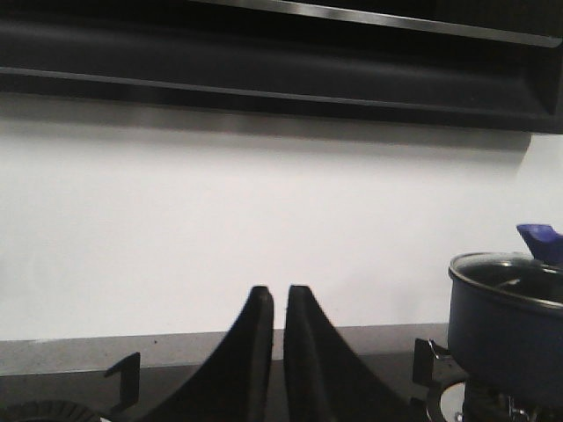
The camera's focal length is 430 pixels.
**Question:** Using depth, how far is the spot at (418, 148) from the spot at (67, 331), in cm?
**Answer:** 53.1 centimeters.

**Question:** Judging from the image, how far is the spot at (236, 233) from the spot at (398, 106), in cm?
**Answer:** 26.8 centimeters.

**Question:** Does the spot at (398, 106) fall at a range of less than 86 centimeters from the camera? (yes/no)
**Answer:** Yes.

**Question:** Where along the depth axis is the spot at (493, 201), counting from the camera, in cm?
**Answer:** 66.4 centimeters.

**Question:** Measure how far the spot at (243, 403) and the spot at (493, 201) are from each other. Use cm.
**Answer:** 68.5 centimeters.

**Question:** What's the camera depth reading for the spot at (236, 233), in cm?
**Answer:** 58.5 centimeters.

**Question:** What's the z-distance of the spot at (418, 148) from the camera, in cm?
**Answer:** 62.9 centimeters.

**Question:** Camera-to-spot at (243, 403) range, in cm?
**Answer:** 6.3 centimeters.

